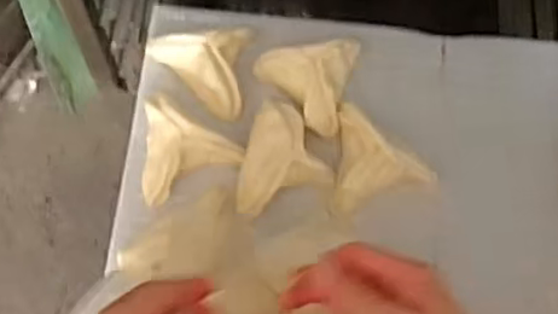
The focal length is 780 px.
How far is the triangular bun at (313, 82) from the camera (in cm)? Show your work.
Edge pixels: (253, 67), (354, 67)
Actual span: about 10.1 cm
Span in the image = 354 - 253 = 101 px
Depth = focal length * actual span / span in the image = 780 * 10.1 / 101 = 78.0 cm
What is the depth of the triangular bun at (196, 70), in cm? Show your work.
Edge pixels: (147, 44), (247, 43)
Actual span: about 10.3 cm
Span in the image = sqrt((247 - 147)^2 + (44 - 43)^2) = 100 px
Depth = focal length * actual span / span in the image = 780 * 10.3 / 100 = 80.3 cm
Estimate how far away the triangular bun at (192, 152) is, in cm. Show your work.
Edge pixels: (160, 95), (160, 205)
Actual span: about 10.6 cm
Span in the image = 205 - 95 = 110 px
Depth = focal length * actual span / span in the image = 780 * 10.6 / 110 = 75.2 cm
